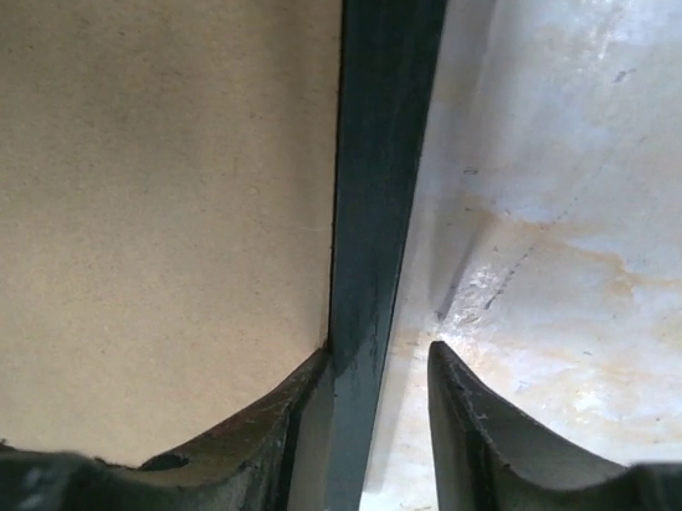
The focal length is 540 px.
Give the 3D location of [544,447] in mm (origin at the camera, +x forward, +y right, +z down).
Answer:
(74, 29, 28)

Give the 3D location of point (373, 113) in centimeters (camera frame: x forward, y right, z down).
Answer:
(10.2, 0.6, -2.7)

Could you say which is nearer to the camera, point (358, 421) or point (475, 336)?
point (475, 336)

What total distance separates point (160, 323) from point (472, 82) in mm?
107

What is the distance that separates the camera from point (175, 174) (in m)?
0.119

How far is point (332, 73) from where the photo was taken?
9.8cm

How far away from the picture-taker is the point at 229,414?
7.20 inches

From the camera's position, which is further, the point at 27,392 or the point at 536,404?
the point at 27,392

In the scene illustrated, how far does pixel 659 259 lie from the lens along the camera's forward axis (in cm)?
12.0

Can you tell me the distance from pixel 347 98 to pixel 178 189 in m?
0.044

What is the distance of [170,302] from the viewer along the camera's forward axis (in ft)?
0.486

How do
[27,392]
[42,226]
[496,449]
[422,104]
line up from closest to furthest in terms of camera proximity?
[496,449] → [422,104] → [42,226] → [27,392]

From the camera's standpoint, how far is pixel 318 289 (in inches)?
5.33

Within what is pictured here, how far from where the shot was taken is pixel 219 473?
0.205 feet

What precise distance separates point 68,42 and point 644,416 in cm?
18.2

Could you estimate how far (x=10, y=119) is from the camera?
4.62 inches

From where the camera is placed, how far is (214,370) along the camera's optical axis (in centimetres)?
16.7

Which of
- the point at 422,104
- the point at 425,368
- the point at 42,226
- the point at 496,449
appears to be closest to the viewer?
the point at 496,449

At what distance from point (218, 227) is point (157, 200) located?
1.4 centimetres

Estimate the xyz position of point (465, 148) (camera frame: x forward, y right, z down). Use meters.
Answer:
(0.110, 0.026, -0.022)

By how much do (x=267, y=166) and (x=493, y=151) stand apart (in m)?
0.047

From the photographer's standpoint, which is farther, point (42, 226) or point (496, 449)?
point (42, 226)
